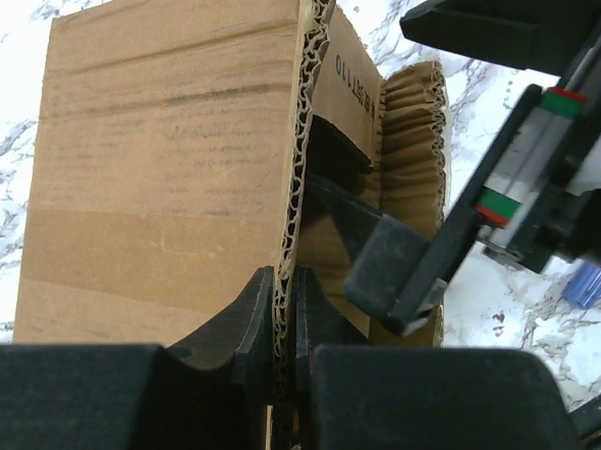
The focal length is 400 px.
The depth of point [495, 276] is 35.0cm.
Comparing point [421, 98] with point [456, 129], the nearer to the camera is point [421, 98].
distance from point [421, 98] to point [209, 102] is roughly 13.9cm
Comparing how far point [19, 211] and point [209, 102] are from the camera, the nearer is point [209, 102].
